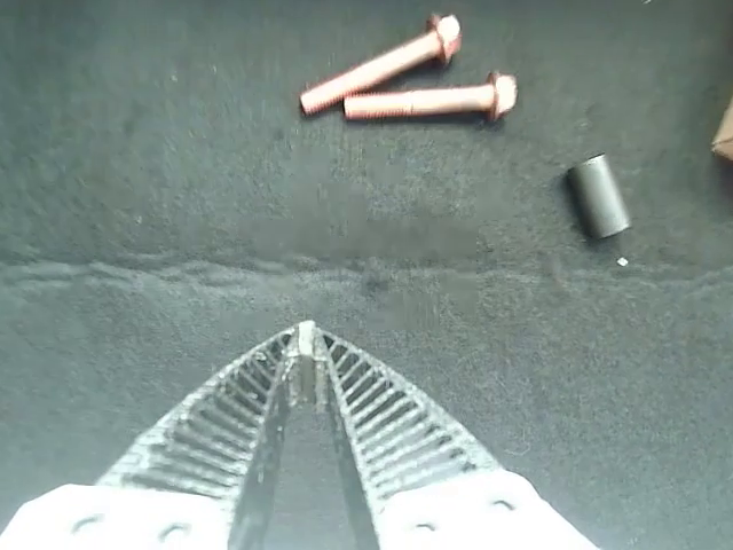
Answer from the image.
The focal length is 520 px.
Q: Camera distance of point <62, 126>? (in centimetres) Round it.
A: 22 centimeters
Q: Is the gap between the camera and the bare black table cover at <139, 172> smaller than 44 centimeters? Write 1 for yes and 0 for no.
A: 1
Q: Depth of point <139, 102> from the viewer? (in centimetres) Round it.
A: 22 centimeters
Q: Find the distance between point <86, 468> and the camera. (in centimetres) Round it.
A: 21 centimeters
